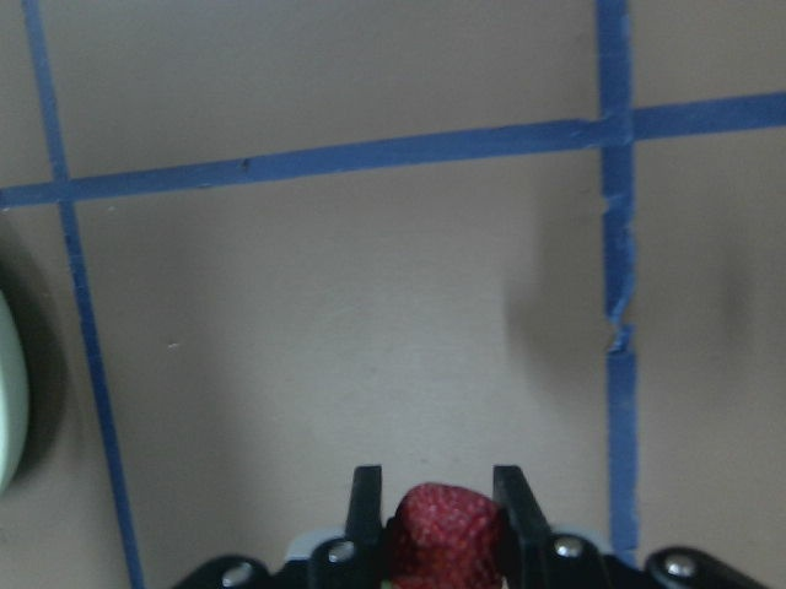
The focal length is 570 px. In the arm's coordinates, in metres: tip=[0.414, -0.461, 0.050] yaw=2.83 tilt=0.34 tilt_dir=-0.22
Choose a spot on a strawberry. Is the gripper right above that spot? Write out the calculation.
Strawberry: pixel (443, 534)
Where the gripper would land: (438, 501)
Gap right in the image ≈ 0.009 m
Gap up in the image ≈ 0.006 m (measured in the arm's xy plane; from this camera angle, the point appears below the landing spot)
Image right, in the arm's axes = (cos(yaw), sin(yaw)) = (cos(2.83), sin(2.83)) = (-0.952, 0.307)
Image up, in the arm's axes = (-sin(yaw), cos(yaw)) = (-0.307, -0.952)
Move = gap right × image right + gap up × image up = 0.009 × (-0.952, 0.307) + 0.006 × (-0.307, -0.952) = (-0.010, -0.003) m
Goal = tip + move = (0.414, -0.461) + (-0.010, -0.003) = (0.404, -0.464) m
Distance to move = √((-0.010)² + (-0.003)²) = 0.010 m
Lined up (within 0.02 m)? 0.010 < 0.02, so yes
